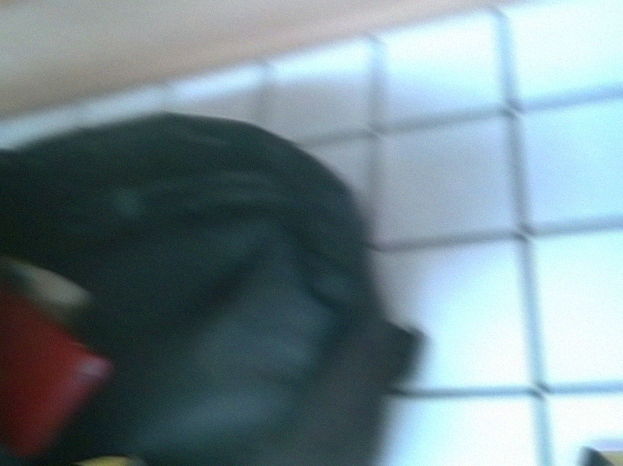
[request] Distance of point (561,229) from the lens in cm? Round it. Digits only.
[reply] 35
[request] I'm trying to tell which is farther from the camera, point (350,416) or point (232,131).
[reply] point (232,131)
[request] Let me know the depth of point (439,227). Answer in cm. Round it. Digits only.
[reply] 38
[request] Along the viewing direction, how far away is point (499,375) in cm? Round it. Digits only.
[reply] 32
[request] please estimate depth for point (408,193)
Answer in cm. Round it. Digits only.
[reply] 41
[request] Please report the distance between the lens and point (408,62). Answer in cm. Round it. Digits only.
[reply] 47
